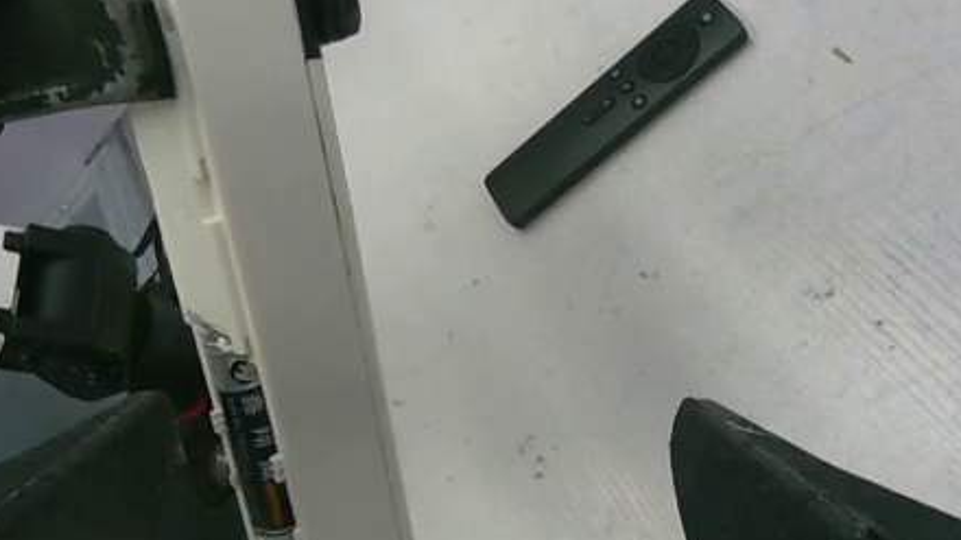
Q1. Report the depth value at the slim black remote.
A1. ~419 mm

Q2. Report the longest visible dimension of the slim black remote.
A2. ~148 mm

